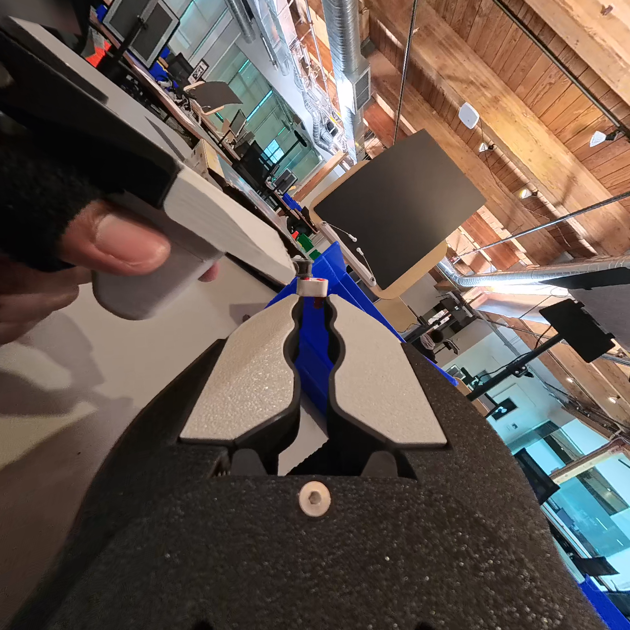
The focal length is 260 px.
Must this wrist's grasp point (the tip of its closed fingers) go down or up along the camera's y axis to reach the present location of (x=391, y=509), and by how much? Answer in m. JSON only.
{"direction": "down", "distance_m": 0.044}

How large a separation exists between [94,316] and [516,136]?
13.469 ft

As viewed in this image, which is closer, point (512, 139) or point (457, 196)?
point (457, 196)

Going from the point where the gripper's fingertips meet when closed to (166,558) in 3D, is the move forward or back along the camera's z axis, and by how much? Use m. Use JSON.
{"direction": "back", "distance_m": 0.102}

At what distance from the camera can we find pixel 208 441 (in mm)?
63

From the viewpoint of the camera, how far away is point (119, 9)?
138.9cm

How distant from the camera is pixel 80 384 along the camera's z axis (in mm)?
143

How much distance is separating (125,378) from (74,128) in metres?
0.14

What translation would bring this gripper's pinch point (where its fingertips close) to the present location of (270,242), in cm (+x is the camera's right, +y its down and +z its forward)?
(-1.8, -2.0, -3.9)

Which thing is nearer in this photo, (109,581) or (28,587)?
(109,581)

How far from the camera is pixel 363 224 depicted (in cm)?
69.3

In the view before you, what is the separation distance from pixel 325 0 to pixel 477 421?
4493mm

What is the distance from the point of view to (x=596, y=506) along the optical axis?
498.9 centimetres

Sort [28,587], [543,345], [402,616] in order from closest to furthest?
[402,616], [28,587], [543,345]

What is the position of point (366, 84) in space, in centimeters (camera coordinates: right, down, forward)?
(75.9, -340.3, 390.8)

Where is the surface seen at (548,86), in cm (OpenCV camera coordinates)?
(225.3, -220.5, 255.1)

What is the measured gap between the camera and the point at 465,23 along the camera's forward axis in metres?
2.77

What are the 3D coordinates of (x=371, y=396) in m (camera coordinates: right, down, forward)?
(0.016, 0.023, 0.075)

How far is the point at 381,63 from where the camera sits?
4217 mm

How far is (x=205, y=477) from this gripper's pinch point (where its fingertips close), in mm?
101

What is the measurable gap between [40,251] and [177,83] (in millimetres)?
3312

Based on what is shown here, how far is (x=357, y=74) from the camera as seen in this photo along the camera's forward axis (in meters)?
3.68

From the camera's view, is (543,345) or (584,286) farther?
(543,345)

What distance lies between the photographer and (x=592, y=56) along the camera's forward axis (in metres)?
1.81

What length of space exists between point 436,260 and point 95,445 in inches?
28.86

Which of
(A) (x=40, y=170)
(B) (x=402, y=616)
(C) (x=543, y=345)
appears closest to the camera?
(B) (x=402, y=616)

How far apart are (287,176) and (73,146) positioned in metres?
4.13
